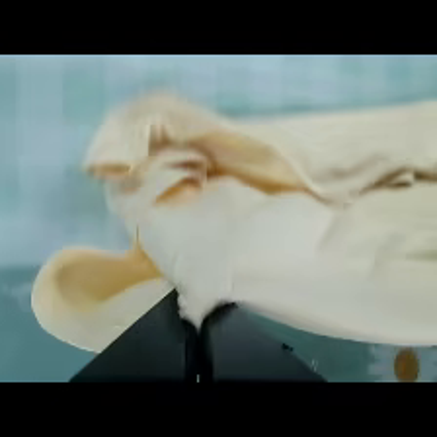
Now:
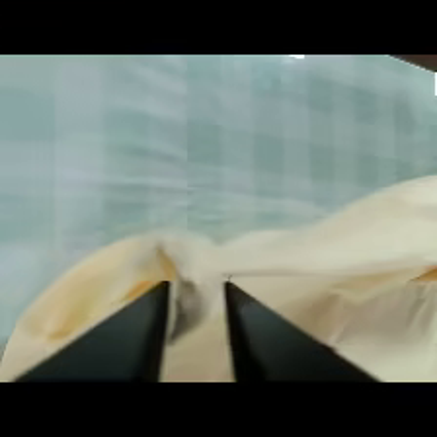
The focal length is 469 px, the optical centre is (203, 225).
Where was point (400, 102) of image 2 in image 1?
out of view
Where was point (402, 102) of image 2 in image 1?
out of view
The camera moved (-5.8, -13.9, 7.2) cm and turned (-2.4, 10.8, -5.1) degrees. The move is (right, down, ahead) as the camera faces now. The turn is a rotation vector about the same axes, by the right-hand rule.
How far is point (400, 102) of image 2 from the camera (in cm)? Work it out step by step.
Match in image 1: out of view, so can't triangulate
Estimated depth ≈ 60.7 cm
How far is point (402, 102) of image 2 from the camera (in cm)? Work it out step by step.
Match in image 1: out of view, so can't triangulate
Estimated depth ≈ 60.9 cm
